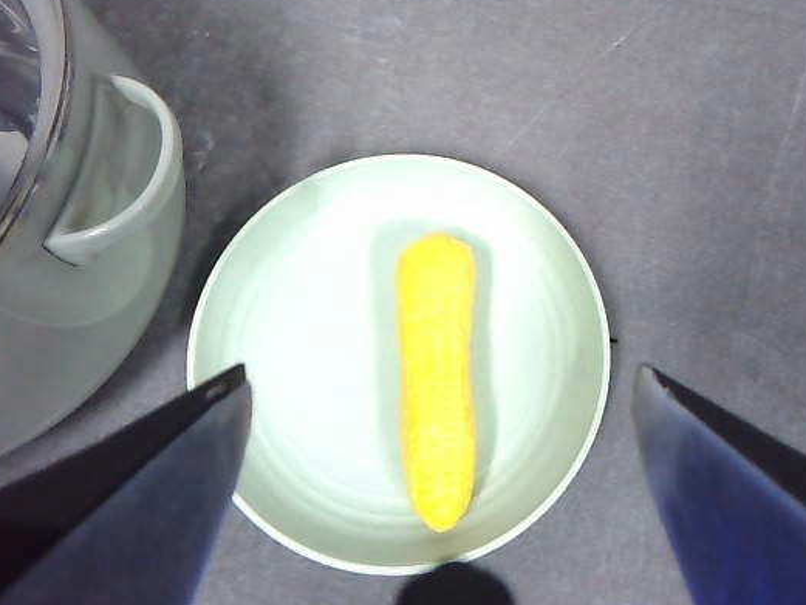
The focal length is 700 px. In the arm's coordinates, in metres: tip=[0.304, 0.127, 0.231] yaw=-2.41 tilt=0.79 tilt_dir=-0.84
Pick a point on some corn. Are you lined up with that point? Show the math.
Corn: pixel (440, 381)
Going straight down, the gripper lands at: (437, 482)
Gap right in the image ≈ 0.001 m
Gap up in the image ≈ 0.043 m
Image right, in the arm's axes = (cos(yaw), sin(yaw)) = (cos(-2.41), sin(-2.41)) = (-0.744, -0.668)
Image up, in the arm's axes = (-sin(yaw), cos(yaw)) = (0.668, -0.744)
Move = gap right · image right + gap up · image up = 0.001 · (-0.744, -0.668) + 0.043 · (0.668, -0.744) = (0.028, -0.033) m
New position = tip + move = (0.304, 0.127) + (0.028, -0.033) = (0.332, 0.094) m
Distance to move = √(0.028² + (-0.033)²) = 0.043 m
Lined up (within 0.02 m)? 0.043 ≥ 0.02, so no
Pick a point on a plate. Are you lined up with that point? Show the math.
Plate: pixel (293, 342)
Going straight down, the gripper lands at: (437, 482)
Gap right in the image ≈ -0.075 m
Gap up in the image ≈ 0.070 m
Image right, in the arm's axes = (cos(yaw), sin(yaw)) = (cos(-2.41), sin(-2.41)) = (-0.744, -0.668)
Image up, in the arm's axes = (-sin(yaw), cos(yaw)) = (0.668, -0.744)
Move = gap right · image right + gap up · image up = -0.075 · (-0.744, -0.668) + 0.070 · (0.668, -0.744) = (0.103, -0.002) m
New position = tip + move = (0.304, 0.127) + (0.103, -0.002) = (0.407, 0.125) m
Distance to move = √(0.103² + (-0.002)²) = 0.103 m
Lined up (within 0.02 m)? 0.103 ≥ 0.02, so no
